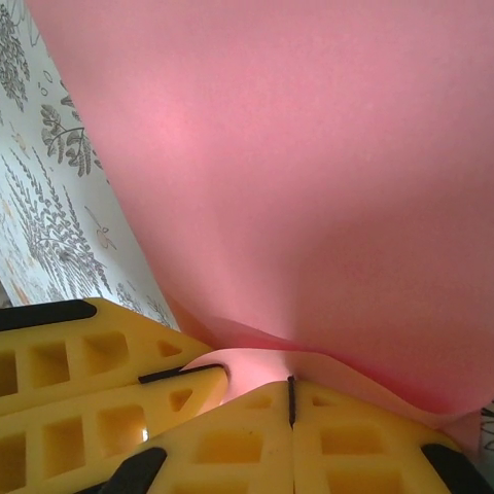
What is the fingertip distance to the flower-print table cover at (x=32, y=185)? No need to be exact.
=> approximately 18 cm
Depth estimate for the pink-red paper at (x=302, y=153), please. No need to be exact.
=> approximately 6 cm
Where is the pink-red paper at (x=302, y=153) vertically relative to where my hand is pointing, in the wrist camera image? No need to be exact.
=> up: 6 cm
